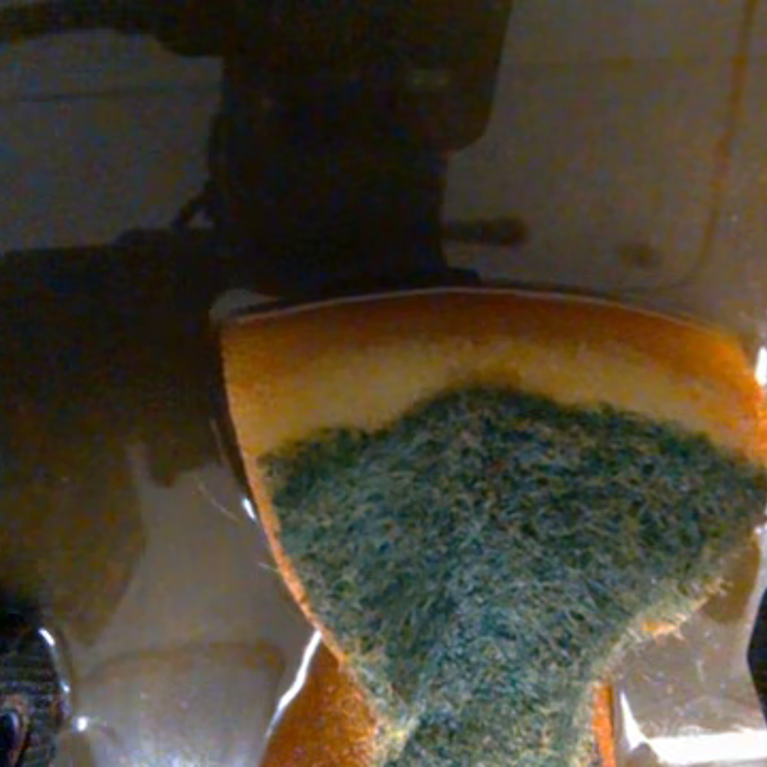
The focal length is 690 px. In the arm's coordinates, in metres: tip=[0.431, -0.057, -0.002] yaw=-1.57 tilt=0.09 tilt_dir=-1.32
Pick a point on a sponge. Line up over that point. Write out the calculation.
Sponge: at (510, 446)
Where the gripper would land: (406, 610)
Error right in the picture ≈ 0.010 m
Error up in the picture ≈ 0.034 m
Picture right, in the arm's axes = (cos(yaw), sin(yaw)) = (cos(-1.57), sin(-1.57)) = (0.001, -1.000)
Picture up, in the arm's axes = (-sin(yaw), cos(yaw)) = (1.000, 0.001)
Move = error right × picture right + error up × picture up = 0.010 × (0.001, -1.000) + 0.034 × (1.000, 0.001) = (0.034, -0.010) m
Goal = tip + move = (0.431, -0.057) + (0.034, -0.010) = (0.465, -0.067) m
Distance to move = √(0.034² + (-0.010)²) = 0.035 m
Lined up already (within 0.02 m)? 0.035 ≥ 0.02, so no
